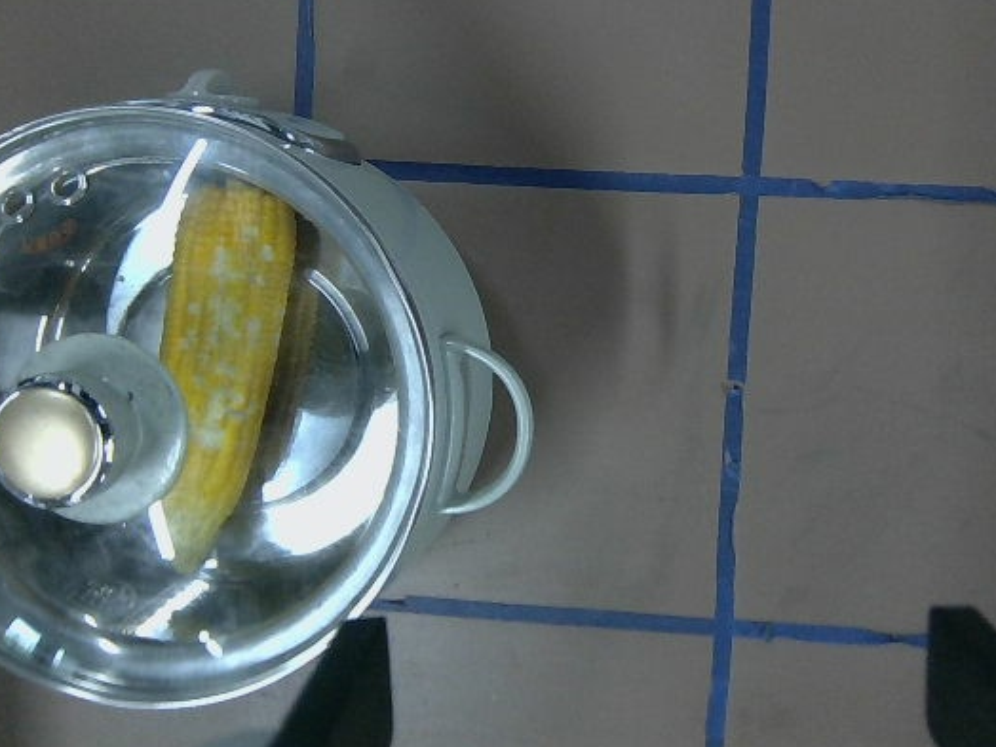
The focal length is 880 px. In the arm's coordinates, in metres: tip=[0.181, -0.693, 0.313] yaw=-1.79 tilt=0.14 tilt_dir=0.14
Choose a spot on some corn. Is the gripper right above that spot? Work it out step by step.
Corn: at (234, 248)
Spot straight below the gripper: (642, 426)
Offset right in the picture ≈ -0.176 m
Offset up in the picture ≈ 0.093 m
Picture right, in the arm's axes = (cos(yaw), sin(yaw)) = (cos(-1.79), sin(-1.79)) = (-0.217, -0.976)
Picture up, in the arm's axes = (-sin(yaw), cos(yaw)) = (0.976, -0.217)
Move = offset right · picture right + offset up · picture up = -0.176 · (-0.217, -0.976) + 0.093 · (0.976, -0.217) = (0.129, 0.152) m
Goal = tip + move = (0.181, -0.693) + (0.129, 0.152) = (0.310, -0.541) m
Distance to move = √(0.129² + 0.152²) = 0.199 m
Lined up (within 0.02 m)? 0.199 ≥ 0.02, so no
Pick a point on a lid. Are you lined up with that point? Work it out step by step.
Lid: at (200, 362)
Spot straight below the gripper: (642, 426)
Offset right in the picture ≈ -0.193 m
Offset up in the picture ≈ 0.044 m
Picture right, in the arm's axes = (cos(yaw), sin(yaw)) = (cos(-1.79), sin(-1.79)) = (-0.217, -0.976)
Picture up, in the arm's axes = (-sin(yaw), cos(yaw)) = (0.976, -0.217)
Move = offset right · picture right + offset up · picture up = -0.193 · (-0.217, -0.976) + 0.044 · (0.976, -0.217) = (0.085, 0.179) m
Goal = tip + move = (0.181, -0.693) + (0.085, 0.179) = (0.266, -0.514) m
Distance to move = √(0.085² + 0.179²) = 0.198 m
Lined up (within 0.02 m)? 0.198 ≥ 0.02, so no
